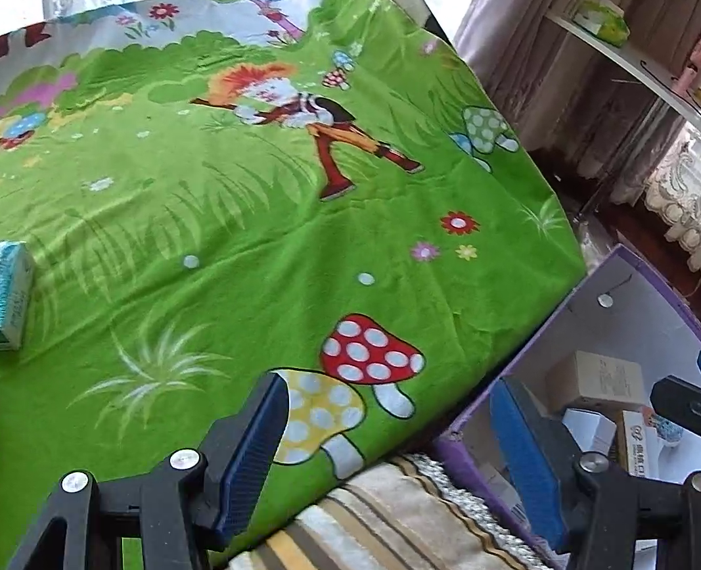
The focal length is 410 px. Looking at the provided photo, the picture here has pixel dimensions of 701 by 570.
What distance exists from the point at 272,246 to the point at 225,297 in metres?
0.053

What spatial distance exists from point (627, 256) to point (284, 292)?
13.60 inches

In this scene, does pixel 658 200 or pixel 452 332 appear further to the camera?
pixel 658 200

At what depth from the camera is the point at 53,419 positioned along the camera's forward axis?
0.584ft

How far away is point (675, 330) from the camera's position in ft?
1.096

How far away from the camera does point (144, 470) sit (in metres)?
0.178

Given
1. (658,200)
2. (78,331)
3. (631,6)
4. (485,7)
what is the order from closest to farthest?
(78,331) → (485,7) → (631,6) → (658,200)

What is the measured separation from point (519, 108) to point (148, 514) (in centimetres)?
129.1

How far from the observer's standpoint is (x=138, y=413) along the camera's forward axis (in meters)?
0.195

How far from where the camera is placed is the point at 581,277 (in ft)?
1.062

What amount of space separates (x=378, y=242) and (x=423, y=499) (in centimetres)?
18.3

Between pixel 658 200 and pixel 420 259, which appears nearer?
pixel 420 259

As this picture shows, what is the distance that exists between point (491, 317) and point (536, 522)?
21.6 centimetres

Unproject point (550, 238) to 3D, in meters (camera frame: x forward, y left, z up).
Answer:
(0.337, -0.182, 0.042)

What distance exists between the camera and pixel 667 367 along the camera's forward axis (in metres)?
0.353

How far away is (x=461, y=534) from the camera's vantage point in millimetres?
159

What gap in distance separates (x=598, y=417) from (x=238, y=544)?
277 mm

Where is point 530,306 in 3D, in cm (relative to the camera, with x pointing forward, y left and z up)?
(28.9, -13.7, -1.7)

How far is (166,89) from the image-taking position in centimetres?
38.2

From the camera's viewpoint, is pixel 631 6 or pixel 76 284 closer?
pixel 76 284

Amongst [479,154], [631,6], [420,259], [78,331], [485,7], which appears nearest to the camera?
[78,331]

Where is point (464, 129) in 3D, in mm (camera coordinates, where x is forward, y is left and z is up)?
(386, -116, 161)

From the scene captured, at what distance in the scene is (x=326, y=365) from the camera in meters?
0.235
